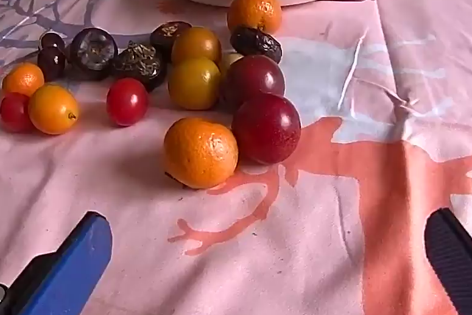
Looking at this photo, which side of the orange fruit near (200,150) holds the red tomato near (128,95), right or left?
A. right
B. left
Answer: B.
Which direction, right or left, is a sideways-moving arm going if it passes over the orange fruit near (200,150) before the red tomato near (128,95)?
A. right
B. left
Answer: B.
